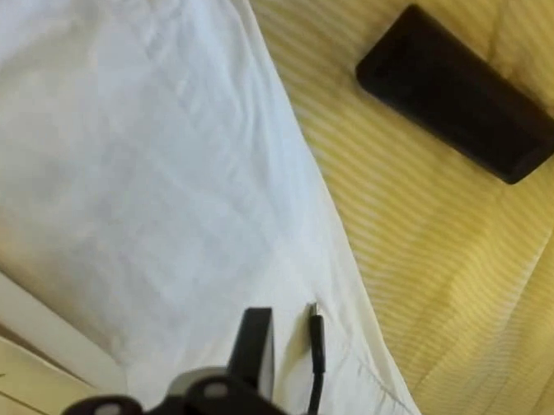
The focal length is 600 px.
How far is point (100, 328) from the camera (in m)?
0.19
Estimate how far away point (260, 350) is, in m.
0.13
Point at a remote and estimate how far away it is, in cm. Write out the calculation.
Location: (461, 95)
Edge pixels: (434, 136), (490, 68)
Span in pixels = sqrt((490 - 434)**2 + (136 - 68)**2) = 88 px
Physical span ~ 5.3 cm
Distance from the camera = focal length * physical span / span in pixels = 600 * 5.3 / 88 = 36.1 cm
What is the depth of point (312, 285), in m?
0.28
